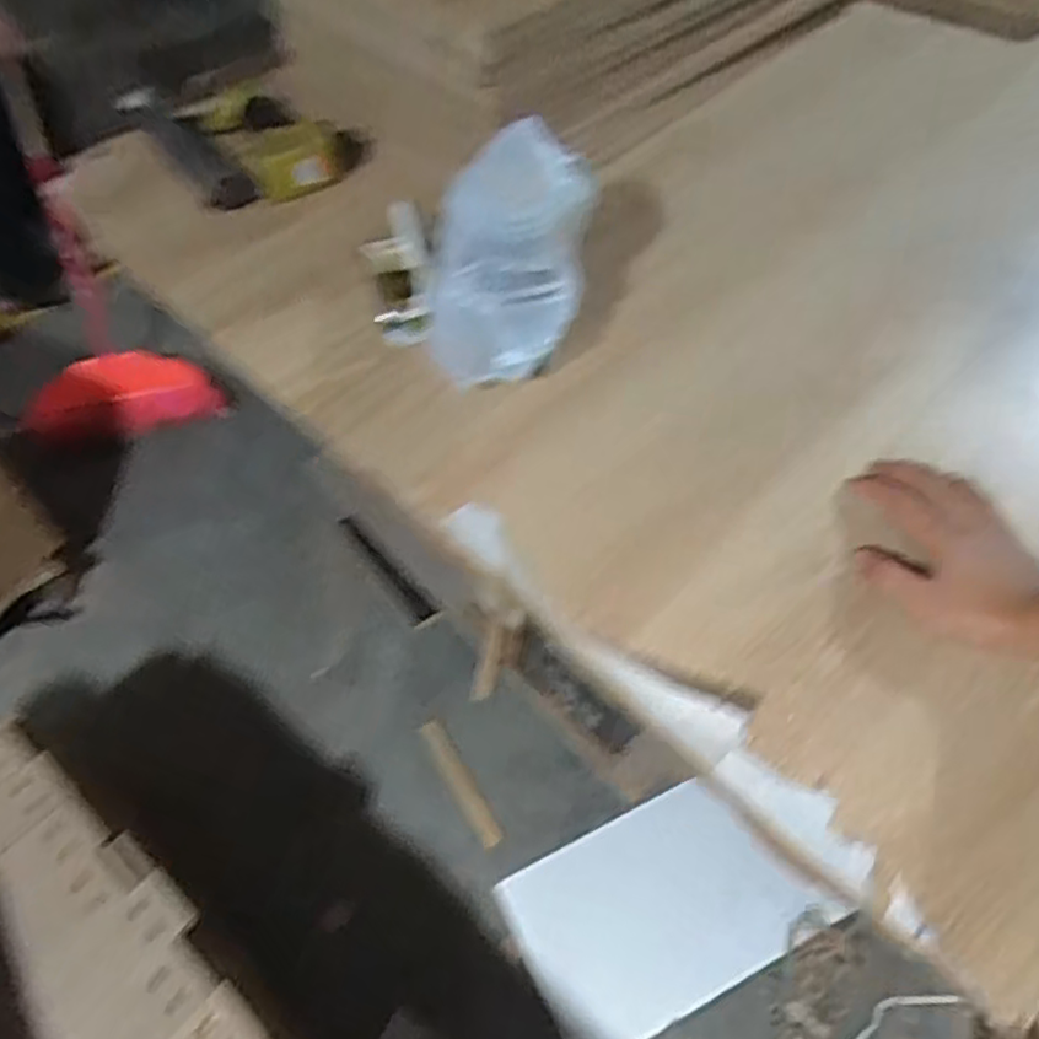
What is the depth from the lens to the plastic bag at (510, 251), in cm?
70.5
